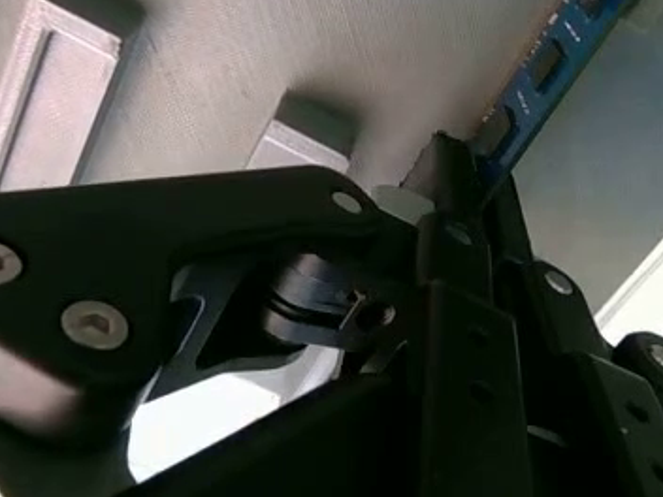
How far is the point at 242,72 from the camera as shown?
0.15m

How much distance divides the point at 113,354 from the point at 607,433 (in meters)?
0.06

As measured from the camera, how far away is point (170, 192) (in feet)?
0.33

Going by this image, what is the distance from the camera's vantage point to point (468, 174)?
0.469 feet

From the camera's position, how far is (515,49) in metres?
0.14

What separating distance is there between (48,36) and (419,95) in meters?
0.07

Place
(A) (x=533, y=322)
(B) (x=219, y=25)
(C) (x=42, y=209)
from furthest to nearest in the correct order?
(B) (x=219, y=25), (A) (x=533, y=322), (C) (x=42, y=209)

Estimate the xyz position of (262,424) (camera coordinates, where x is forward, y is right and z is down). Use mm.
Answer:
(79, -7, 18)

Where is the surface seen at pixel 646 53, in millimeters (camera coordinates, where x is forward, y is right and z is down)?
(141, 62, -39)

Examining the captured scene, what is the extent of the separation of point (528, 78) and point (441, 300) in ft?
0.20

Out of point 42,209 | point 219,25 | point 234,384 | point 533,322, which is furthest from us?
point 234,384

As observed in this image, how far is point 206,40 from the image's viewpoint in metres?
0.15

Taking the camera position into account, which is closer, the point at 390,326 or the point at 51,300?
the point at 51,300

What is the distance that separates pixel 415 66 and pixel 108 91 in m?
0.06

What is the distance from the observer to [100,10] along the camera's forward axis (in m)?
0.14

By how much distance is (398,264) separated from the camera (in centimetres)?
11.7

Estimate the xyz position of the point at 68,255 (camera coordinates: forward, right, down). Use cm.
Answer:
(8.5, -2.9, 0.1)

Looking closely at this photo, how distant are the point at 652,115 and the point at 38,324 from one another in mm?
124

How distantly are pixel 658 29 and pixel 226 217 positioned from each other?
3.68 inches

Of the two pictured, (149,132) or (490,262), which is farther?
(149,132)

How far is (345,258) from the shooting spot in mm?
111

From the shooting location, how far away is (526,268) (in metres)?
0.12
